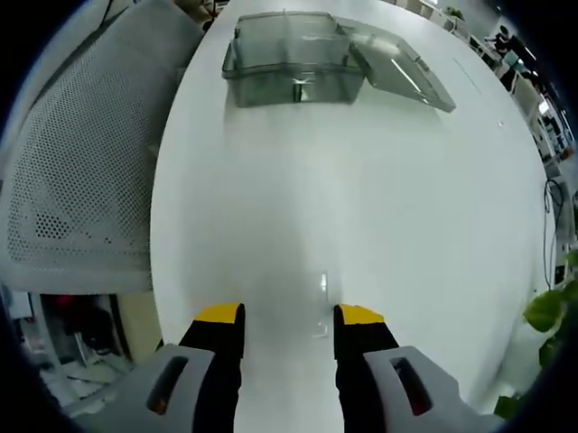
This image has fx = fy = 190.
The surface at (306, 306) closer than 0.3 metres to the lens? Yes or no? Yes.
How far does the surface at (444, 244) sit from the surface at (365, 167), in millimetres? As the crow flies, the surface at (365, 167) to the surface at (444, 244) is 100 millimetres.
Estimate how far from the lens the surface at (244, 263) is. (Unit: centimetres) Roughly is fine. The camera is separated from the surface at (244, 263) by 13 centimetres.
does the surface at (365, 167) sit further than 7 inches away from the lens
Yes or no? No.
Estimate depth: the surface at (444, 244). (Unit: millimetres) The estimated depth of the surface at (444, 244) from the camera is 126 millimetres.
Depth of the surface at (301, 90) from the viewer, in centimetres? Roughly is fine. In camera coordinates, the surface at (301, 90) has a depth of 13 centimetres.
